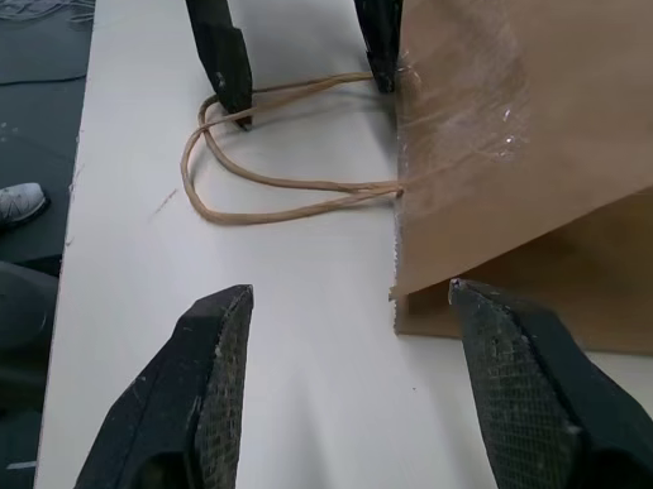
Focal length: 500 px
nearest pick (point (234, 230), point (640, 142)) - point (640, 142)
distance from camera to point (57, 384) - 0.169 meters
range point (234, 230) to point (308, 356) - 0.065 meters
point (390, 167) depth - 0.225 meters
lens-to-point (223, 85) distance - 0.233 meters
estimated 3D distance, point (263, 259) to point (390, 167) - 0.073 meters
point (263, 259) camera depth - 0.197 meters
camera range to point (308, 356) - 0.171 meters
